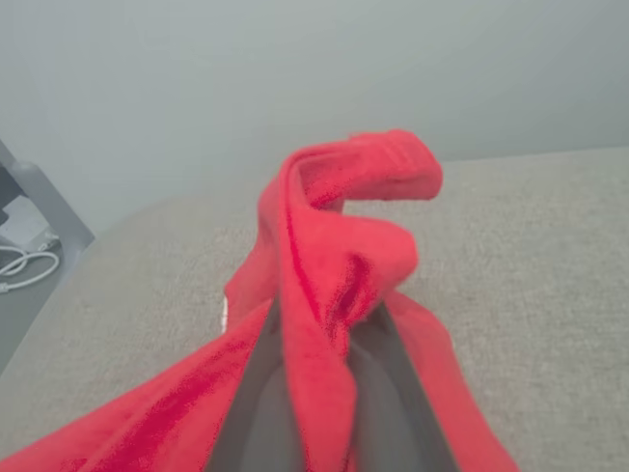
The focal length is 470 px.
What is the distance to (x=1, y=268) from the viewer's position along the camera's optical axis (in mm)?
891

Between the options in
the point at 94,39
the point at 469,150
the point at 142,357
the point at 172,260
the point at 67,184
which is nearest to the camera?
the point at 142,357

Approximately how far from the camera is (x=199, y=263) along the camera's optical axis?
0.286 meters

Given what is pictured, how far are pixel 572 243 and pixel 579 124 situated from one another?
373 millimetres

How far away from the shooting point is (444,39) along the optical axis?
466mm

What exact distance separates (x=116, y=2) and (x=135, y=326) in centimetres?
36.5

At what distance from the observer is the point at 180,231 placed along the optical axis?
31.6 centimetres

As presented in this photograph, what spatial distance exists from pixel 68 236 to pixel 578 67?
0.716 m

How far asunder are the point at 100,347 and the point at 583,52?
0.500m

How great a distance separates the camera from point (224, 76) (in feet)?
1.711

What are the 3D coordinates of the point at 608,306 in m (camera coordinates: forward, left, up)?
(0.195, -0.125, -0.030)

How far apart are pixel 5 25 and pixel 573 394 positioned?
60.4 cm

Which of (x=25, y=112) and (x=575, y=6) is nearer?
(x=575, y=6)

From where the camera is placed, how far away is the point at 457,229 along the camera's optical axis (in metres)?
0.247

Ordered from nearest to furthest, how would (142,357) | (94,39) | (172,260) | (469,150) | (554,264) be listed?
1. (554,264)
2. (142,357)
3. (172,260)
4. (94,39)
5. (469,150)

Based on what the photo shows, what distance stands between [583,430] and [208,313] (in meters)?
0.176

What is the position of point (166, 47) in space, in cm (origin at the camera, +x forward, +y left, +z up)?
(50.2, 15.6, 19.9)

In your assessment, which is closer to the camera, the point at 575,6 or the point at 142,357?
the point at 142,357

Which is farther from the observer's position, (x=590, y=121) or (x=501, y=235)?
(x=590, y=121)

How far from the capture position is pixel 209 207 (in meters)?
0.328

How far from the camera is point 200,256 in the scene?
0.949ft

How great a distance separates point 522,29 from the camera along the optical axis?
451 millimetres

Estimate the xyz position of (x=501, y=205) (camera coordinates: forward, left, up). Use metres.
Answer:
(0.254, -0.102, 0.017)
